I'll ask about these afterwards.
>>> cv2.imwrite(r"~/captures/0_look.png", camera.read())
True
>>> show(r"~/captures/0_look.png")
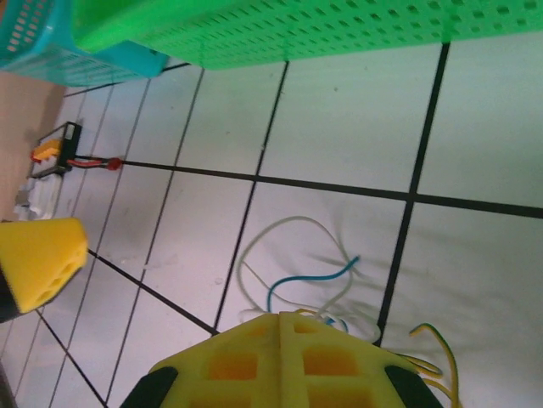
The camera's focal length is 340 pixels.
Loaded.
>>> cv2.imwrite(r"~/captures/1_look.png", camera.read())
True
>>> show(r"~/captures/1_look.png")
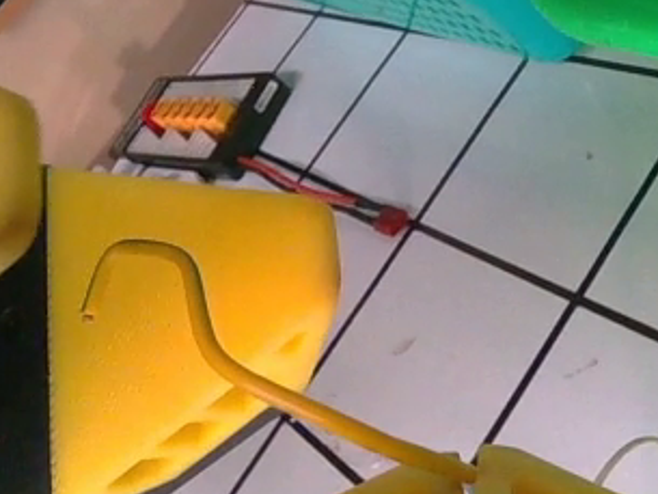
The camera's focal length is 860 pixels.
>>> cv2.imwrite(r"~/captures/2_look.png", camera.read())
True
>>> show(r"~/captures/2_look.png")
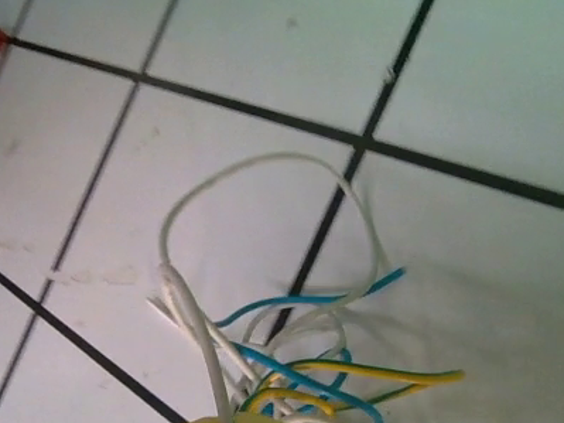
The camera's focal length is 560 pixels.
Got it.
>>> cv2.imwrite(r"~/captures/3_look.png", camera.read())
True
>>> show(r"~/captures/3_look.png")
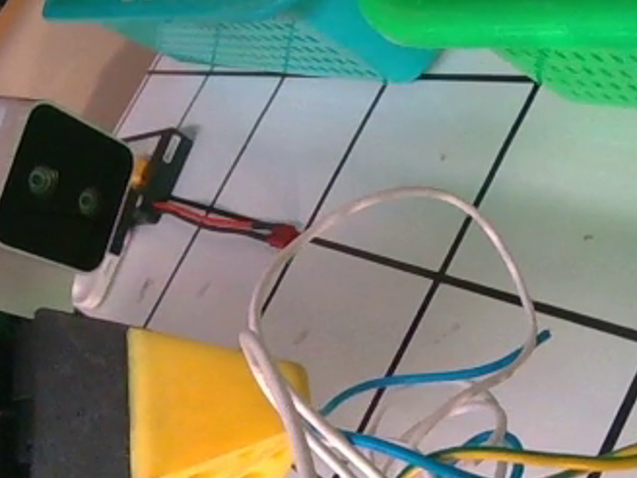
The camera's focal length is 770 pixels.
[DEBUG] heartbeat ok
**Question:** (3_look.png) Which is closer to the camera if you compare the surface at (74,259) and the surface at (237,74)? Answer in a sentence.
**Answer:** When the surface at (74,259) and the surface at (237,74) are compared by distance to the camera, the closer is the surface at (74,259).

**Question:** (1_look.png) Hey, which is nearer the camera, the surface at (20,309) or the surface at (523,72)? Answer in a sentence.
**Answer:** Of the surface at (523,72) and the surface at (20,309), the one nearer the lens is the surface at (20,309).

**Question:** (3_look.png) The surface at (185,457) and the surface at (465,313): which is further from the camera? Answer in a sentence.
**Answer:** Of the surface at (185,457) and the surface at (465,313), the more distant from the viewpoint is the surface at (465,313).

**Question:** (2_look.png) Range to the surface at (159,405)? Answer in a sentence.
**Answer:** Measured from the camera, the surface at (159,405) is 6.8 in away.

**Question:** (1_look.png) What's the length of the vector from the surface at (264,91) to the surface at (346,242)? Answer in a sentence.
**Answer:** The vector from the surface at (264,91) to the surface at (346,242) has a length of 5.5 in.

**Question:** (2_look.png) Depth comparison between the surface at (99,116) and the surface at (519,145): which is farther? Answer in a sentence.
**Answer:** Depth comparison of the surface at (99,116) and the surface at (519,145): the farther is the surface at (99,116).

